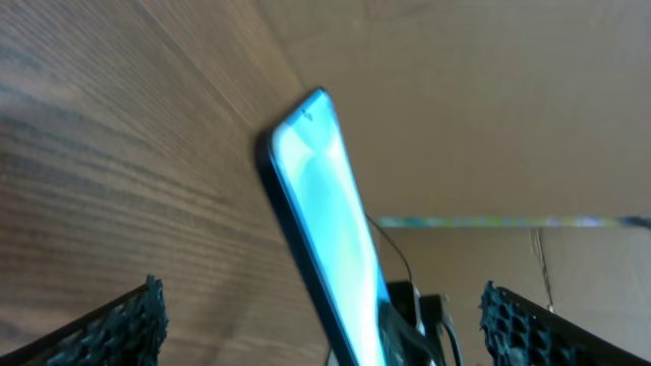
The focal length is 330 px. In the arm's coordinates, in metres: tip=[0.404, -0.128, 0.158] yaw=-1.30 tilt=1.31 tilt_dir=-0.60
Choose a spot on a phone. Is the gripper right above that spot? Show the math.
Phone: at (301, 158)
Going straight down, the gripper lands: left of the image
Error right in the image ≈ 0.000 m
Error up in the image ≈ 0.044 m
Image right, in the arm's axes = (cos(yaw), sin(yaw)) = (cos(-1.30), sin(-1.30)) = (0.267, -0.964)
Image up, in the arm's axes = (-sin(yaw), cos(yaw)) = (0.964, 0.267)
Move = error right × image right + error up × image up = 0.000 × (0.267, -0.964) + 0.044 × (0.964, 0.267) = (0.042, 0.012) m
Goal = tip + move = (0.404, -0.128) + (0.042, 0.012) = (0.446, -0.116) m
Distance to move = √(0.042² + 0.012²) = 0.044 m
Lined up (within 0.02 m)? 0.044 ≥ 0.02, so no
